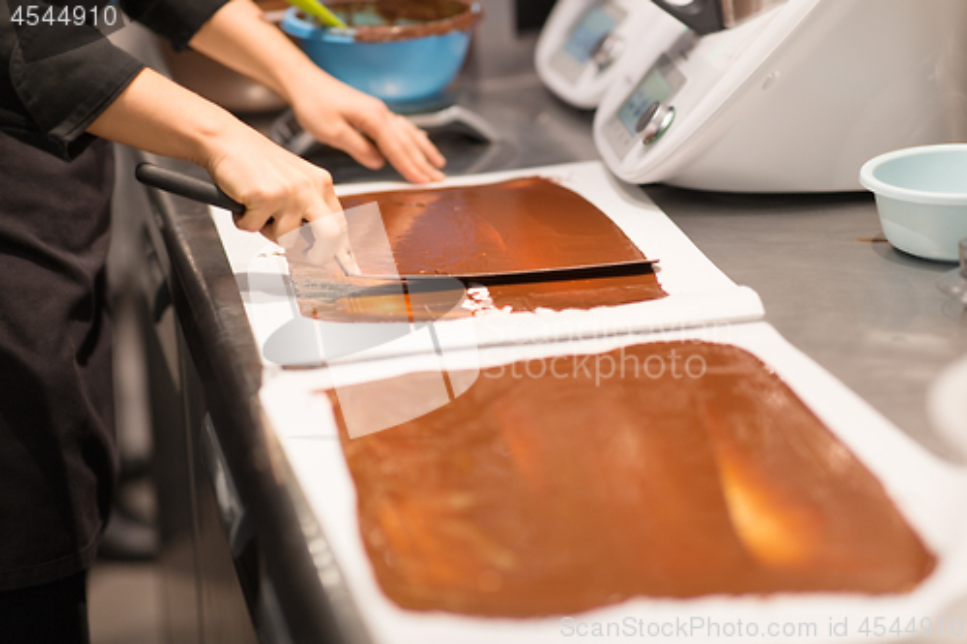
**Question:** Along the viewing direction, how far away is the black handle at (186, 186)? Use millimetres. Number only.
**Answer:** 1082

